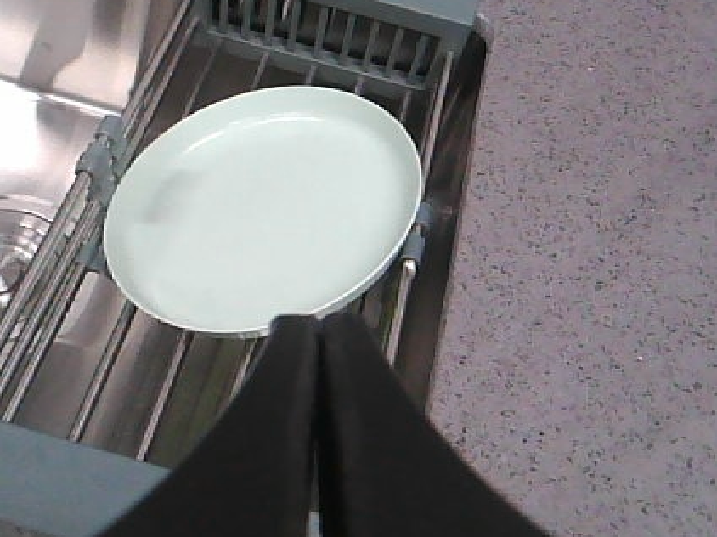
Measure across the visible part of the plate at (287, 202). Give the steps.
True size ≈ 17.9 cm
Edge pixels: (108, 259), (419, 161)
Apparent size = √((419 - 108)² + (259 - 161)²) = 326 px
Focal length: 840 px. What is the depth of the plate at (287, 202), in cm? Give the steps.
Depth = focal length · true size / apparent size = 840 · 17.9 / 326 = 46.1 cm
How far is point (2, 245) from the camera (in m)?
0.628
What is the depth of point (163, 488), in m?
0.074
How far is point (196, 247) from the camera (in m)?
0.477
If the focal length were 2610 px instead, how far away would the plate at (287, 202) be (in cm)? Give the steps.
Depth = focal length · true size / apparent size = 2610 · 17.9 / 326 = 143.3 cm
